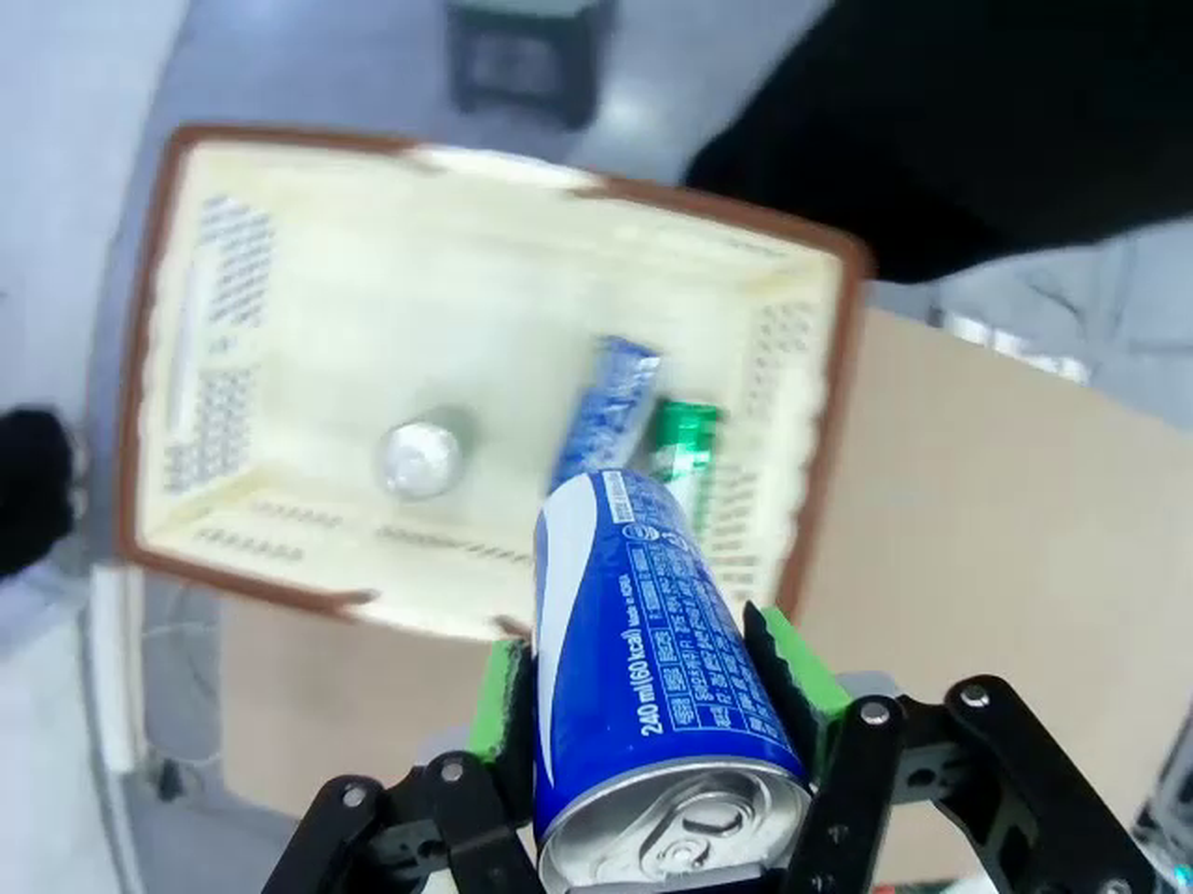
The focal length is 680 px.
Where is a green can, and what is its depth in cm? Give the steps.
Location: (685, 427)
Endpoints: (651, 462), (710, 469)
Apparent size = sqrt((710 - 651)^2 + (469 - 462)^2) = 59 px
Actual size ≈ 4.6 cm
Distance = focal length * actual size / apparent size = 680 * 4.6 / 59 = 53.0 cm
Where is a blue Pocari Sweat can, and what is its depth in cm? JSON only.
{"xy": [668, 772], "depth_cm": 9.1}
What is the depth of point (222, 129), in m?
0.30
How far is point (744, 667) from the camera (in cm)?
11.7
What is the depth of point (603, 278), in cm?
51.4
